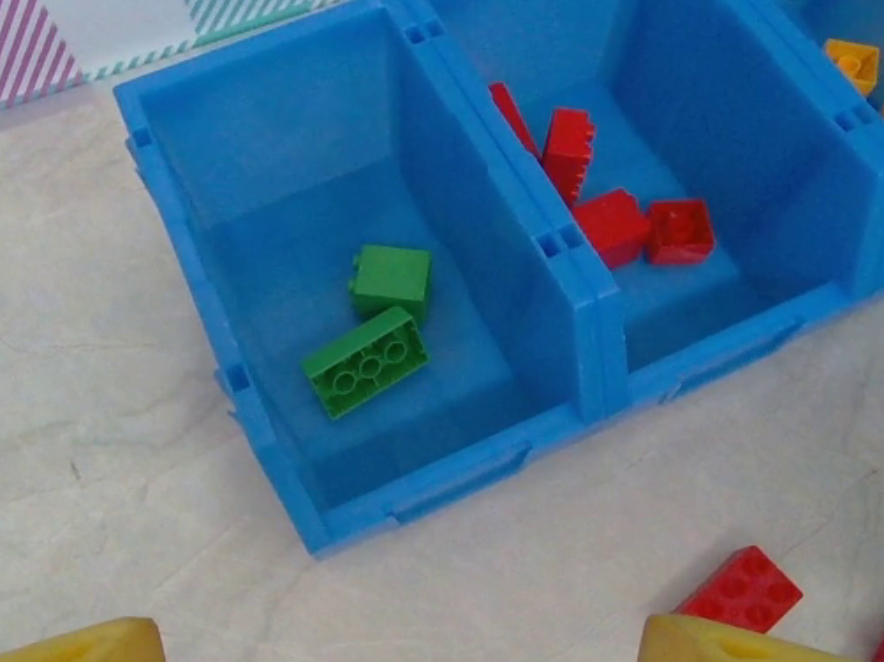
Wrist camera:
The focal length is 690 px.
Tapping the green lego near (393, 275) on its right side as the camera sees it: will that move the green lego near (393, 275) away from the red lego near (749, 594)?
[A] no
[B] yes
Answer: [B]
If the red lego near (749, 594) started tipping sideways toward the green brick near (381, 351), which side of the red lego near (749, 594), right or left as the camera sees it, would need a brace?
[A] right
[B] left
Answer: [B]
